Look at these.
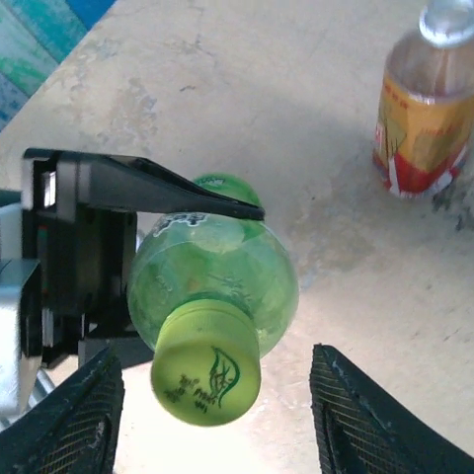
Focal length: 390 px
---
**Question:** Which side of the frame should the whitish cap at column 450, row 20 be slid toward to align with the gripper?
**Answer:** left

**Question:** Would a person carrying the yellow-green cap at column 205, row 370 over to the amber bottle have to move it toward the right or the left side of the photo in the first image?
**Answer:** right

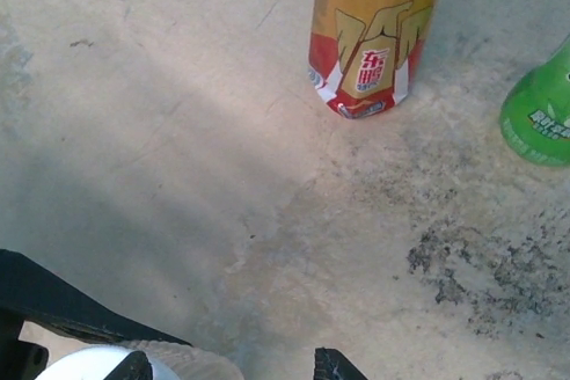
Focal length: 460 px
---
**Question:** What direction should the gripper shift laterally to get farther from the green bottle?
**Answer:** left

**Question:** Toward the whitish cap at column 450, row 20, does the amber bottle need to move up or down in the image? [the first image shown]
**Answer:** up

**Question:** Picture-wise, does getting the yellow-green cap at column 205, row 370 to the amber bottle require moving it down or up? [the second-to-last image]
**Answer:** up

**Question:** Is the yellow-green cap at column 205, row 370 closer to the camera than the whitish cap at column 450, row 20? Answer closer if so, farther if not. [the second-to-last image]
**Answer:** closer

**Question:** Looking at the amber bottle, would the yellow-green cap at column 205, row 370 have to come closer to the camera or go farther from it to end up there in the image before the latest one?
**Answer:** farther

